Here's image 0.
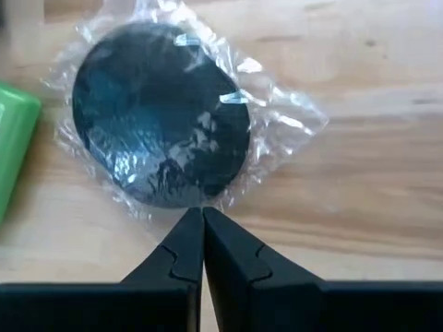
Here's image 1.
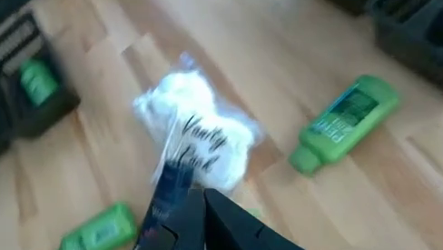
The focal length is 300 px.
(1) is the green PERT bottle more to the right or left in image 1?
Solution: Right.
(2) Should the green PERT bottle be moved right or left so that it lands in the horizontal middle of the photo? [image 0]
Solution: Right.
